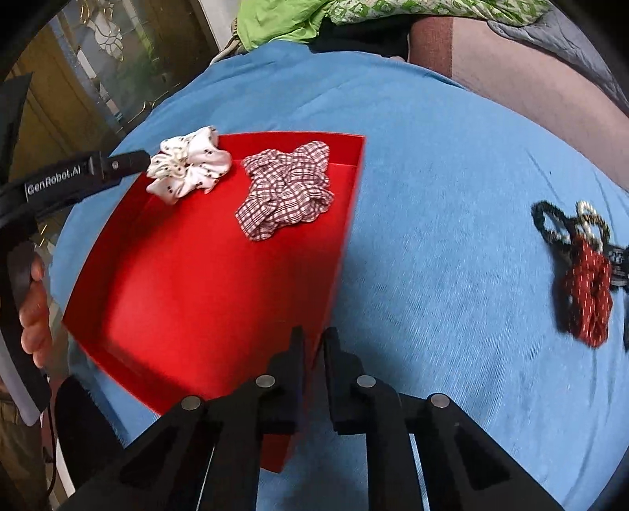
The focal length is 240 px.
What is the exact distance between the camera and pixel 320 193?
16.7 centimetres

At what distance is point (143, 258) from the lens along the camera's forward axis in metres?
0.185

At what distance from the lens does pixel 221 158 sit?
0.613ft

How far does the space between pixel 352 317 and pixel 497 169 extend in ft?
0.734

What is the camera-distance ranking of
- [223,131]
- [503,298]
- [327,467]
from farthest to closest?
[223,131] → [503,298] → [327,467]

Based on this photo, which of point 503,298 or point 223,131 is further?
point 223,131

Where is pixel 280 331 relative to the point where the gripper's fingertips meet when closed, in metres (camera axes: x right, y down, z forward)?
(-0.019, 0.001, 0.014)

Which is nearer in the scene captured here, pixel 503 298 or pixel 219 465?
pixel 219 465

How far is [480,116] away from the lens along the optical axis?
234mm

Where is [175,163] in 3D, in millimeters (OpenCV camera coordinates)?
(-124, -98, 181)

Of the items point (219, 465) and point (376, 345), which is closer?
point (219, 465)

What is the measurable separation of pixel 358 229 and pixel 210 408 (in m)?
0.149

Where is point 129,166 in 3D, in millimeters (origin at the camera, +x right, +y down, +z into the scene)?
(-130, -75, 126)

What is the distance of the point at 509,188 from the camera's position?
6.67 inches

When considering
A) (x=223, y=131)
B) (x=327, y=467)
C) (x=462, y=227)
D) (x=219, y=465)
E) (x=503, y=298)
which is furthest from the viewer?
(x=223, y=131)

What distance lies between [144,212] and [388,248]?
24.6 cm

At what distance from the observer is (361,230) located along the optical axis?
6.81 inches

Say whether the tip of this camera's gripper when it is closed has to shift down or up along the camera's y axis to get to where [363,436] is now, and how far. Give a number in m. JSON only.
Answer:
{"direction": "down", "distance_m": 0.056}

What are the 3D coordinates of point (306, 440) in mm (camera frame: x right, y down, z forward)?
(-2, 97, 113)

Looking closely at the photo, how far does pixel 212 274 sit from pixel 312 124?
8.10 inches

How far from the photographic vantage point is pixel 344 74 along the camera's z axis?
12.52 inches

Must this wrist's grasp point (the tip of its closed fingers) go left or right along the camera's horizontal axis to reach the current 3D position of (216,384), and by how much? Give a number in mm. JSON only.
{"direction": "left", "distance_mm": 60}

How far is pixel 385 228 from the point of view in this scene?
170 millimetres

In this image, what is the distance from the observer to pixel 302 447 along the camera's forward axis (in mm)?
112

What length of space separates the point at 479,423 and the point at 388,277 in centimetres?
11.6

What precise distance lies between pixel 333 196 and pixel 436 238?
0.085m

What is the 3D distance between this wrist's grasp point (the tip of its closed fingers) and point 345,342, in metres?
0.023
